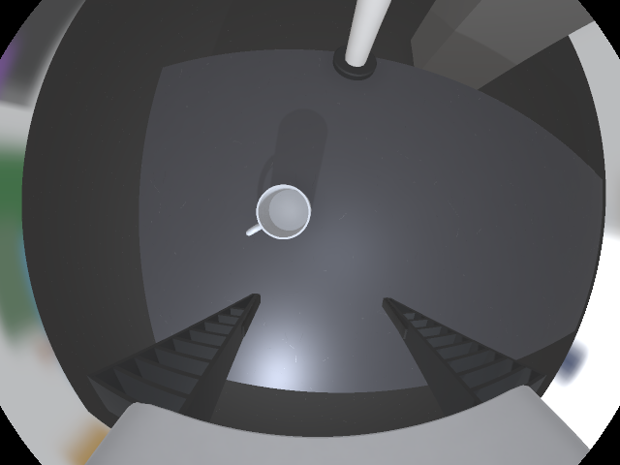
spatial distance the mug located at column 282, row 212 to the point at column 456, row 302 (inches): 18
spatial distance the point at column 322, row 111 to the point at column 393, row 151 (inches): 6
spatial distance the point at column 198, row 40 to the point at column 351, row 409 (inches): 120
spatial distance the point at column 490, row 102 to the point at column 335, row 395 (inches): 74
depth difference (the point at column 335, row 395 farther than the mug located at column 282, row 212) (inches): 37
